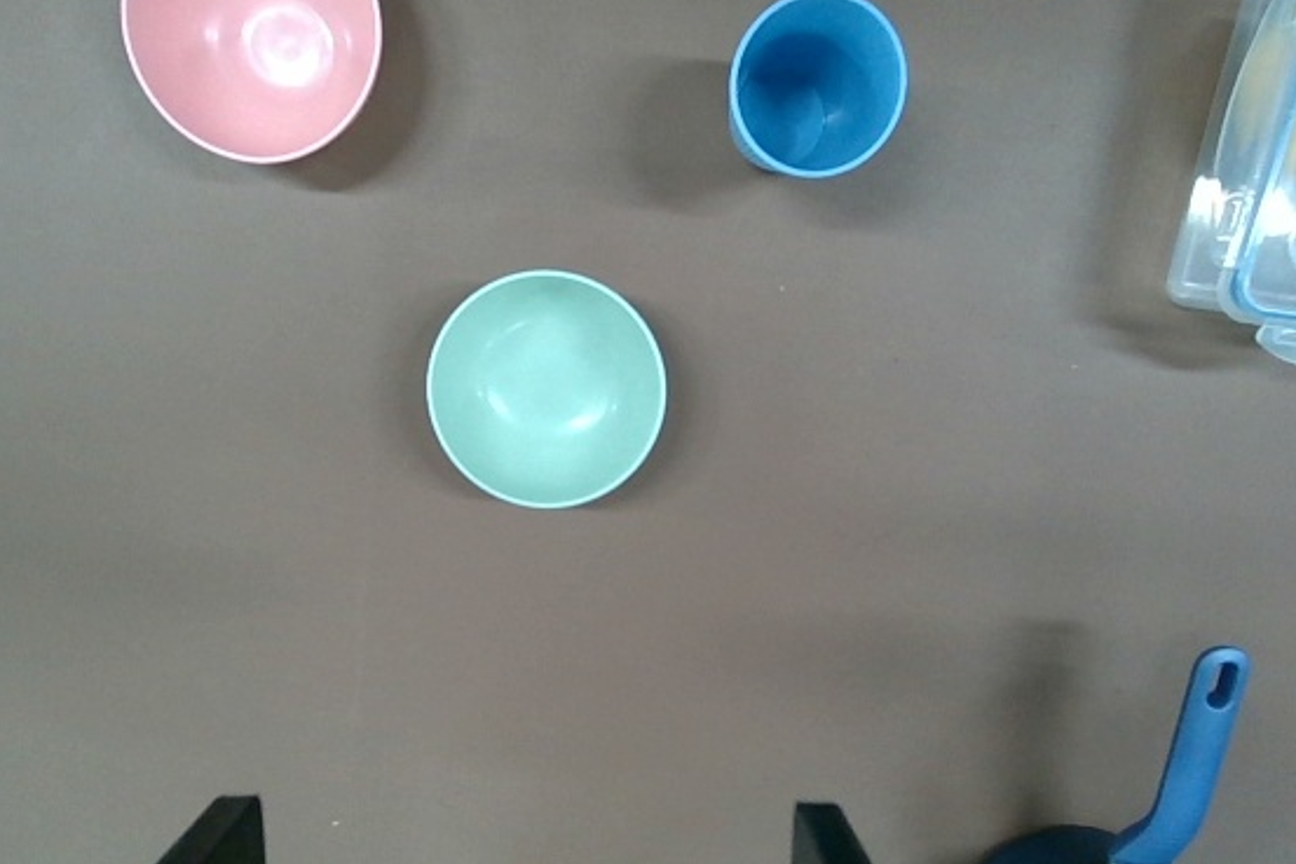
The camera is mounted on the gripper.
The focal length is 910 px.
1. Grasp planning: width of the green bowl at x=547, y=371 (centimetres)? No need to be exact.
~14 cm
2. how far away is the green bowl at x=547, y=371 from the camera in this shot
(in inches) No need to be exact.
~22 in
